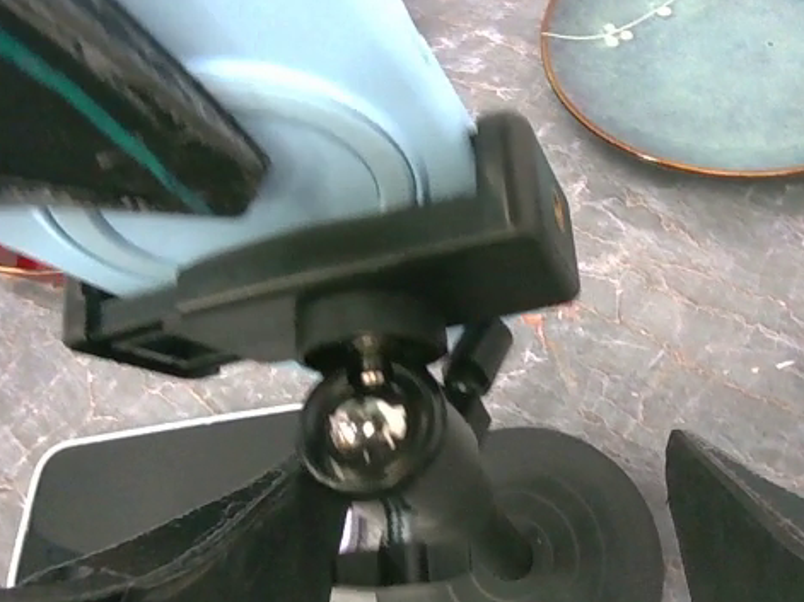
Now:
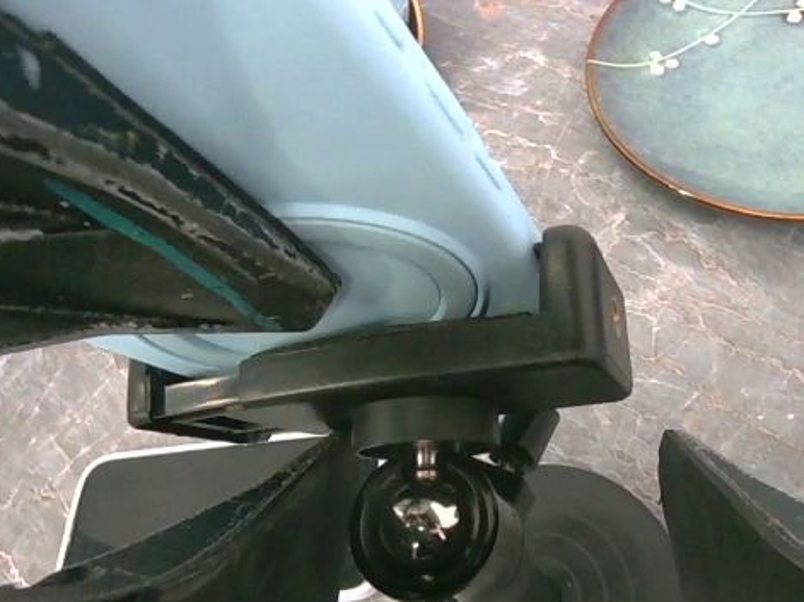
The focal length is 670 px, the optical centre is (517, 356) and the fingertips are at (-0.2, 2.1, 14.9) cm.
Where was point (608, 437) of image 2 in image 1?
[575, 399]
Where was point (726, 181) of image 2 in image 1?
[682, 144]
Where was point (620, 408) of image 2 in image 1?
[585, 369]
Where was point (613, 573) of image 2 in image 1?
[584, 528]
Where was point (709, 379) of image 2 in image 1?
[673, 338]
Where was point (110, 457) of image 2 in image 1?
[67, 444]
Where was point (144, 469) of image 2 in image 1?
[104, 454]
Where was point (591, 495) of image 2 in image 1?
[559, 454]
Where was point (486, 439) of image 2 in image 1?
[431, 340]
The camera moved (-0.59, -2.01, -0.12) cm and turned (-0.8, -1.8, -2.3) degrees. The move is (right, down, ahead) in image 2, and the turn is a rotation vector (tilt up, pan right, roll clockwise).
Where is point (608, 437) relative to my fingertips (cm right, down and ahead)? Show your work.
Same point in image 1: (575, 399)
Lens distortion: small
Corrected for the turn = (575, 399) rotated by (0.8, 1.8, 2.3) degrees = (595, 392)
Parallax in y = 392 - 437 = -45 px
Pixels from centre = 392 - 356 = 36 px
Depth = (focal length · move down - pixels from centre · move ahead) / parallax = (670 · (-2.01) - 36 · (-0.12)) / (-45) = (-1346.7 - (-4.32)) / (-45) = -1342.38 / (-45) = 29.8 cm
Right of the camera = (x - centre x) · depth / focal length = (608 - 517) · 29.8 / 670 = 4.0 cm
Down from the camera = (y - centre y) · depth / focal length = (437 - 356) · 29.8 / 670 = 3.6 cm
From the fingertips = (right, down, depth) - fingertips = (4.0, 3.6, 29.8) - (-0.2, 2.1, 14.9) = (4.2, 1.5, 14.9) cm
Between the fingers? no
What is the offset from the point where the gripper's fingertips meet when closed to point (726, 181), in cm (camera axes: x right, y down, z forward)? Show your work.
Same point in image 1: (682, 144)
Lens distortion: small
Corrected for the turn = (682, 144) rotated by (0.8, 1.8, 2.3) degrees = (714, 139)
Parallax in y = 139 - 181 = -42 px
Pixels from centre = 139 - 356 = -217 px
Depth = (focal length · move down - pixels from centre · move ahead) / parallax = (670 · (-2.01) - (-217) · (-0.12)) / (-42) = (-1346.7 - 26.04) / (-42) = -1372.74 / (-42) = 32.7 cm
Right of the camera = (x - centre x) · depth / focal length = (726 - 517) · 32.7 / 670 = 10.2 cm
Down from the camera = (y - centre y) · depth / focal length = (181 - 356) · 32.7 / 670 = -8.5 cm
From the fingertips = (right, down, depth) - fingertips = (10.2, -8.5, 32.7) - (-0.2, 2.1, 14.9) = (10.4, -10.6, 17.8) cm
Between the fingers? no
